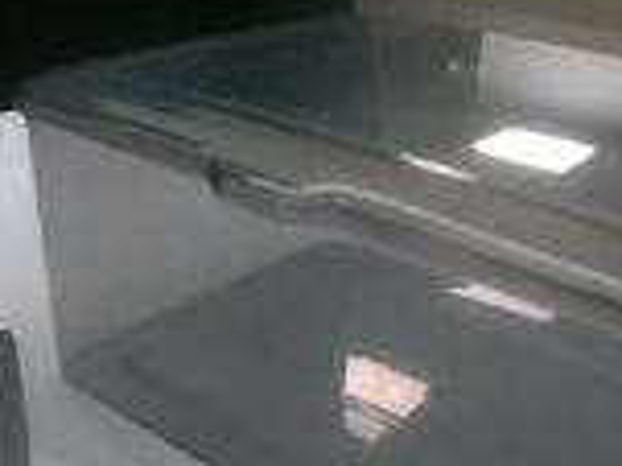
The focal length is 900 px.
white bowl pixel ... Not in frame.
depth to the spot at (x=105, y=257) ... 272 mm.
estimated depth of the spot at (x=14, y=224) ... 435 mm.
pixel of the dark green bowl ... Not in view.
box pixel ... (x=475, y=364)
